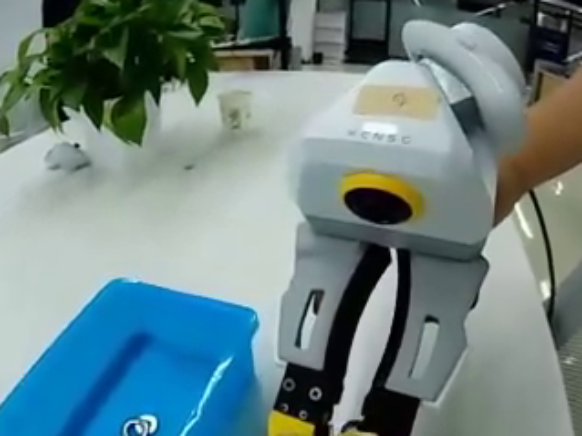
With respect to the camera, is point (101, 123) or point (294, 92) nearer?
point (101, 123)

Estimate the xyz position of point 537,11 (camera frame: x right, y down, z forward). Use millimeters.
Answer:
(3784, -3481, 4626)

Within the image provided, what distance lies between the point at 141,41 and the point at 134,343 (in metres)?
0.406

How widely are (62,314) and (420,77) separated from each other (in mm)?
344

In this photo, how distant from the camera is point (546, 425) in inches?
7.51

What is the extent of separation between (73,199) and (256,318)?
445mm

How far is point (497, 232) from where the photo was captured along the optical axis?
41.6cm

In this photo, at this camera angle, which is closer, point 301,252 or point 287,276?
point 301,252

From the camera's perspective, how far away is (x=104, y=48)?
0.431 m

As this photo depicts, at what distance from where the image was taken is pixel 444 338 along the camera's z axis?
0.139m

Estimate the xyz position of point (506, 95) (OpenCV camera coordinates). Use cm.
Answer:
(6.8, -4.2, 10.8)

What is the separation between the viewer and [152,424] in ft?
0.684

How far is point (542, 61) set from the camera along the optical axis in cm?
450.3

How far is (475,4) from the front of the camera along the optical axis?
5.094 metres

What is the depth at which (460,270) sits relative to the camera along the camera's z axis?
0.488ft

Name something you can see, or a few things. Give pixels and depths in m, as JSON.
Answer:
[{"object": "small white cup", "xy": [234, 108], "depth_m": 0.731}, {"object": "leafy green potted plant", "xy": [110, 44], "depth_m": 0.434}]

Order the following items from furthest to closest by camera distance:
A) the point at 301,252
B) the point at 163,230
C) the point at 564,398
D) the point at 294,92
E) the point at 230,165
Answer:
1. the point at 294,92
2. the point at 230,165
3. the point at 163,230
4. the point at 564,398
5. the point at 301,252

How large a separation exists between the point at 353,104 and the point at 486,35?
57 mm
